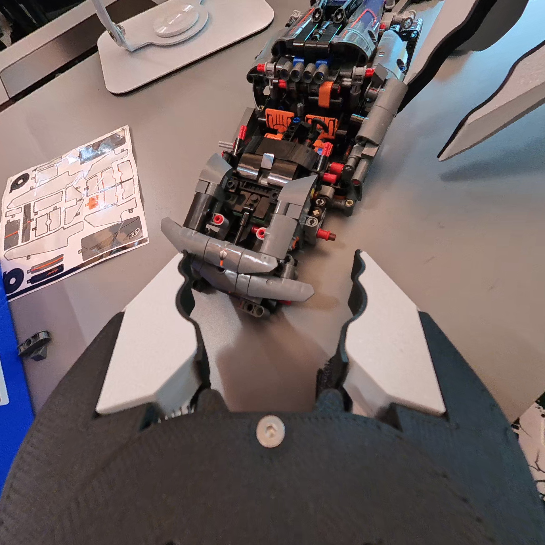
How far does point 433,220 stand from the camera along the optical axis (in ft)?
0.53

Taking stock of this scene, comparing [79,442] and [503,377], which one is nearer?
[79,442]

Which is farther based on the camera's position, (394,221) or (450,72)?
(450,72)

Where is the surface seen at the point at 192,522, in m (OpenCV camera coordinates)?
(-0.013, 0.042, 0.038)

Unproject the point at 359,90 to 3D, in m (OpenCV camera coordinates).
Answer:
(0.057, -0.120, 0.151)

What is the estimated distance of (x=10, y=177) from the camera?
0.26m

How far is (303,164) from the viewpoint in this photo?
14.4cm

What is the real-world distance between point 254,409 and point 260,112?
0.21 m

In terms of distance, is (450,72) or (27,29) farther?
(27,29)

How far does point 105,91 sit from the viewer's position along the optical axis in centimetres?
28.7

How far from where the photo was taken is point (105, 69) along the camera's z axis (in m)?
0.30

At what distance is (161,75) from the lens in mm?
278

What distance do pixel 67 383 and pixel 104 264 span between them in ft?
0.54

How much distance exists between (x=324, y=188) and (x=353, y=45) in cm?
8.8

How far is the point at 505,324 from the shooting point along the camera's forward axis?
0.437 feet

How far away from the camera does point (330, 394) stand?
59mm

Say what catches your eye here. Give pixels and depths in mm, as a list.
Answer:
- sticker sheet [73, 203]: 228 mm
- blue box [12, 368]: 165 mm
- lego car [297, 165]: 145 mm
- white monitor stand [182, 44]: 287 mm

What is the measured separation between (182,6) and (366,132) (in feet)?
1.18
